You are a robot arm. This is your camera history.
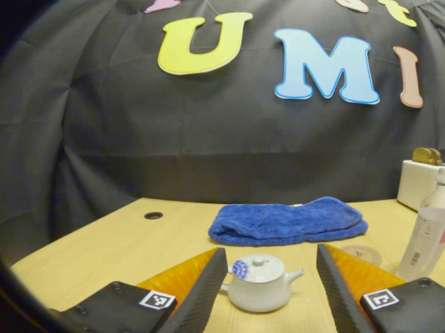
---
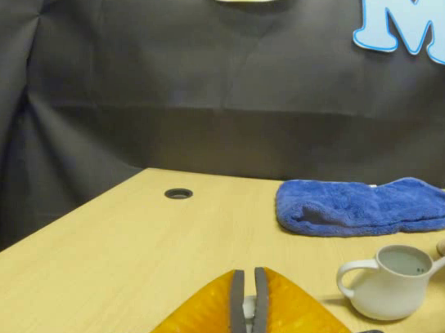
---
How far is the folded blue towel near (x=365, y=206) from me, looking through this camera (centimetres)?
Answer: The range from the camera to the folded blue towel near (x=365, y=206) is 39.6 centimetres.
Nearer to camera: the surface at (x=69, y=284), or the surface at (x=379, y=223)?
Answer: Measured from the camera, the closer of the surface at (x=69, y=284) and the surface at (x=379, y=223) is the surface at (x=69, y=284).
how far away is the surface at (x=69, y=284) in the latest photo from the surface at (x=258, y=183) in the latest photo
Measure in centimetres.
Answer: The surface at (x=69, y=284) in the latest photo lies at a distance from the surface at (x=258, y=183) in the latest photo of about 47.9 centimetres.
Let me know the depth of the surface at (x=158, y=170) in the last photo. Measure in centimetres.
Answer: In camera coordinates, the surface at (x=158, y=170) in the last photo has a depth of 69.3 centimetres.
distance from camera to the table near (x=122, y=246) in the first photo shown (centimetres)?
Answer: In camera coordinates, the table near (x=122, y=246) in the first photo shown has a depth of 36.8 centimetres.
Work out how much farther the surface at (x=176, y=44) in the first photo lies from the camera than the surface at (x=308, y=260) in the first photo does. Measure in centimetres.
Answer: The camera's distance to the surface at (x=176, y=44) in the first photo is greater than its distance to the surface at (x=308, y=260) in the first photo by 29.6 centimetres.
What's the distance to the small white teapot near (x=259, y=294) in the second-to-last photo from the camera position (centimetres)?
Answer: The small white teapot near (x=259, y=294) in the second-to-last photo sits 18.6 centimetres from the camera.
